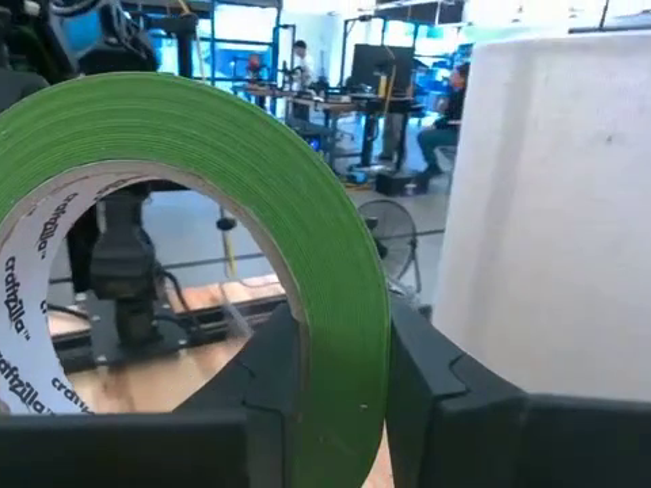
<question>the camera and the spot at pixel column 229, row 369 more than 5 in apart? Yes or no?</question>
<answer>No</answer>
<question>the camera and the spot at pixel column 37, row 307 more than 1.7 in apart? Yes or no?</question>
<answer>Yes</answer>
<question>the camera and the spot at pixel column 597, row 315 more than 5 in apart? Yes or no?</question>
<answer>Yes</answer>
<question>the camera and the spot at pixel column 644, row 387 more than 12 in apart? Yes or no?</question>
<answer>No</answer>
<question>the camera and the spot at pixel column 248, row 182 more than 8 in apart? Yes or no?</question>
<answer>No</answer>
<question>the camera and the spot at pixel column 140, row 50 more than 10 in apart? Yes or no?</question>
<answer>Yes</answer>
